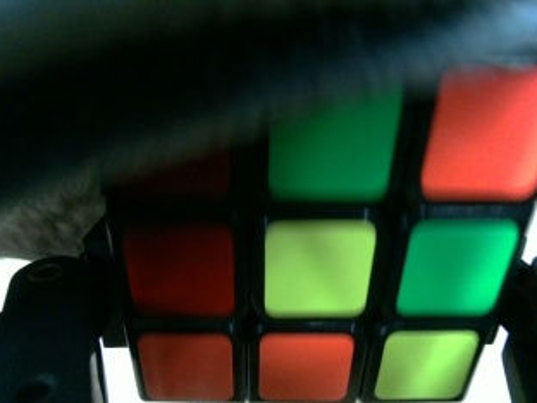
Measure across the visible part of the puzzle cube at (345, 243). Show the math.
True size ≈ 7.2 cm
Opposite edges: (121, 263), (526, 228)
Size in the image = √((526 − 121)² + (263 − 228)²) = 407 px
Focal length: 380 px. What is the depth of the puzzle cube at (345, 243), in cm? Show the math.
Depth = focal length × true size / size in the image = 380 × 7.2 / 407 = 6.7 cm
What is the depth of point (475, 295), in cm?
6.8
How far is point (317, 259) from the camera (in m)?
0.066
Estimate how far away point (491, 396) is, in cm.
13.4
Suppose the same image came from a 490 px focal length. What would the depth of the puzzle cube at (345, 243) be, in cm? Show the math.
Depth = focal length × true size / size in the image = 490 × 7.2 / 407 = 8.7 cm
